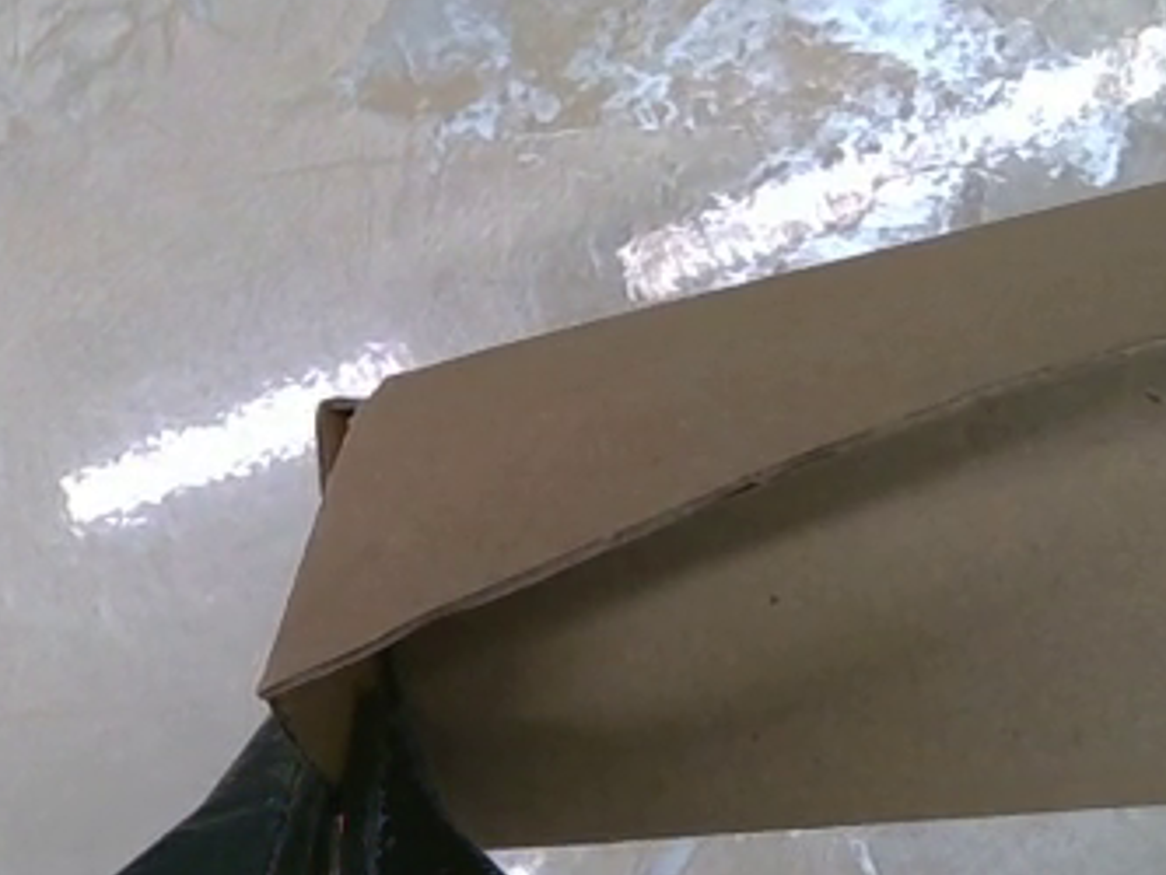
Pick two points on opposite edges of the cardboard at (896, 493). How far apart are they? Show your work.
True span ≈ 5.5 cm
Opposite edges: (881, 252), (918, 817)
Span in the image = √((918 - 881)² + (817 - 252)²) = 566 px
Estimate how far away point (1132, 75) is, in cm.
21.1
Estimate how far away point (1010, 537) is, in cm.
12.0
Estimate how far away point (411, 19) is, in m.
0.24
